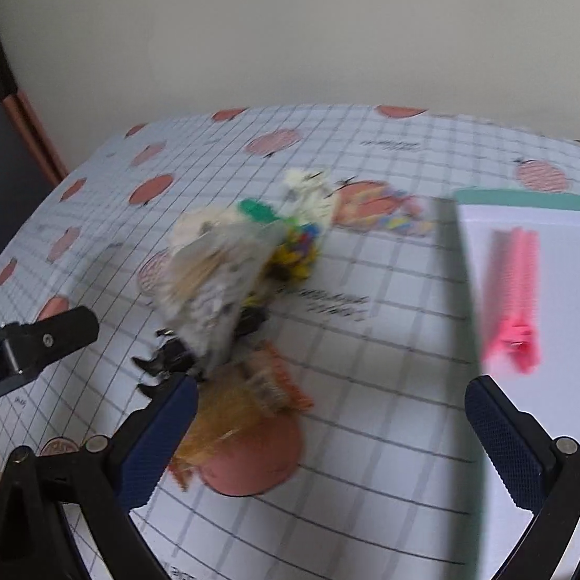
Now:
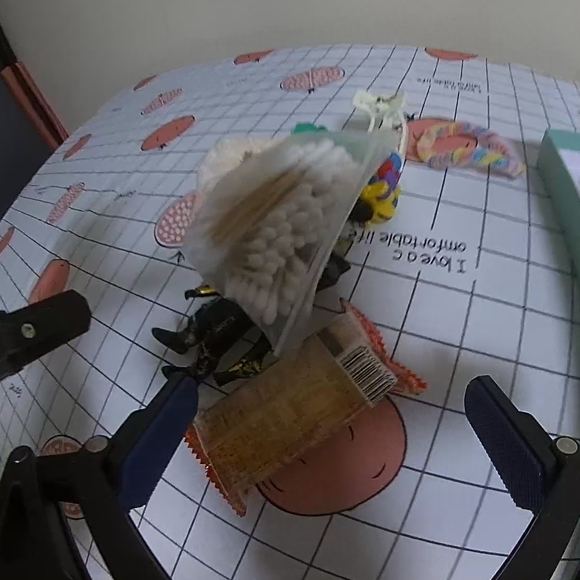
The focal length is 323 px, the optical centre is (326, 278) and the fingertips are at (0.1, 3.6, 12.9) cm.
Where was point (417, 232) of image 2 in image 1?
[330, 288]
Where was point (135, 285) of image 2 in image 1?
[121, 324]
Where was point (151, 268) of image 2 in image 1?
[134, 311]
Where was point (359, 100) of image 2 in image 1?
[290, 179]
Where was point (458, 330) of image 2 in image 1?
[349, 366]
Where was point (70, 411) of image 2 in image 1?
[67, 418]
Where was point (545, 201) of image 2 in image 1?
[452, 254]
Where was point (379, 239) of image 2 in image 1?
[299, 294]
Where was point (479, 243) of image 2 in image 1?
[381, 296]
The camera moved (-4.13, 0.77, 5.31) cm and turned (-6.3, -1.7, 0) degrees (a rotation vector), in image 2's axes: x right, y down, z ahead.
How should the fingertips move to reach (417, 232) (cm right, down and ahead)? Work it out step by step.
In image 1: (330, 288)
Lens distortion: small
Without the rotation = (330, 288) rotated by (6.3, 1.7, 0) degrees = (340, 252)
Disparity in x = 340 - 417 = -77 px
Pixels from centre = 340 - 326 = 14 px
Depth = (focal length * move right - pixels from centre * move ahead) / disparity = (323 * (-4.13) - 14 * 5.31) / (-77) = (-1333.99 - 74.34) / (-77) = -1408.33 / (-77) = 18.3 cm
Right of the camera: about 5.3 cm
Down from the camera: about -2.7 cm
Offset = (right, down, depth) - fingertips = (5.3, -2.7, 18.3) - (0.1, 3.6, 12.9) = (5.2, -6.3, 5.4) cm
Would the fingertips close on that exact spot? no
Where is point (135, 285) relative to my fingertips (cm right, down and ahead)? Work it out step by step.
In image 1: (121, 324)
Lens distortion: too large to triangulate
Depth: about 18.6 cm
Right of the camera: about -12.6 cm
Down from the camera: about 0.5 cm
Offset = (right, down, depth) - fingertips = (-12.6, 0.5, 18.6) - (0.1, 3.6, 12.9) = (-12.7, -3.1, 5.7) cm
Would the fingertips close on that exact spot? no
